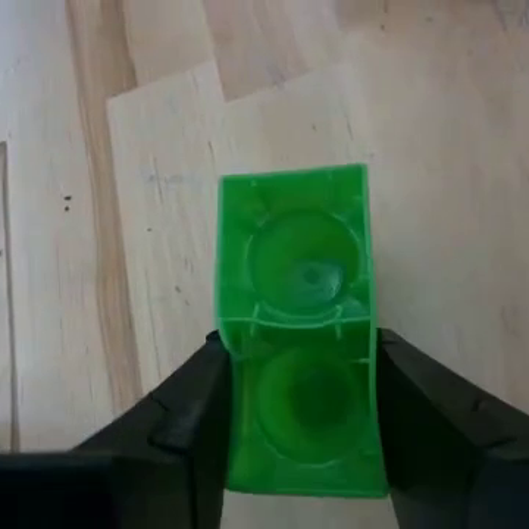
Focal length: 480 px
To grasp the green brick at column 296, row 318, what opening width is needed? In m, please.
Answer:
approximately 0.031 m
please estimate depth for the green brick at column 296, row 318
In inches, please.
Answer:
approximately 3.8 in
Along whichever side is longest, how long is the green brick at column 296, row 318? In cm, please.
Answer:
approximately 6.6 cm
